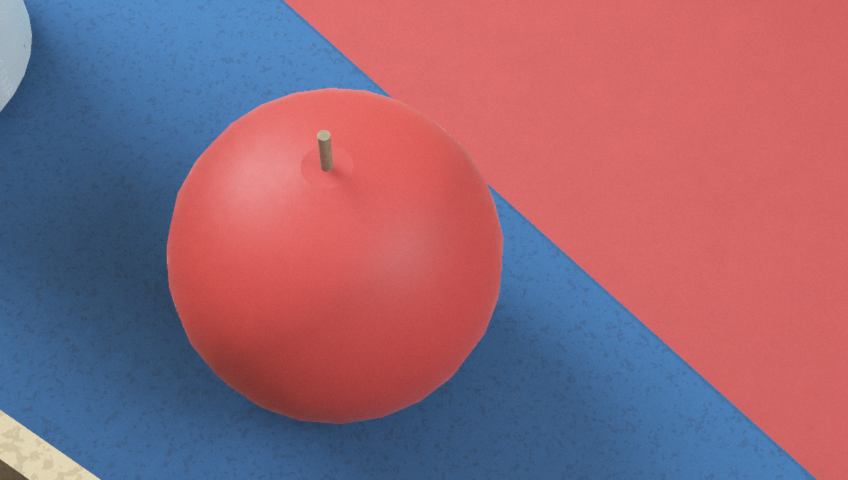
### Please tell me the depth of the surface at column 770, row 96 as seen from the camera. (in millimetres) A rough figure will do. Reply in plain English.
Roughly 1471 mm from the viewpoint.

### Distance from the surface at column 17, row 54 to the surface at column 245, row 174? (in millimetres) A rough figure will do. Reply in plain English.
About 112 mm apart.

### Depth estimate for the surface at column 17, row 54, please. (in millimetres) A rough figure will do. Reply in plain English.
Its depth is about 342 mm.

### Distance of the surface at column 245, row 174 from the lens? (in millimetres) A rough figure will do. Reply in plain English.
261 mm or so.

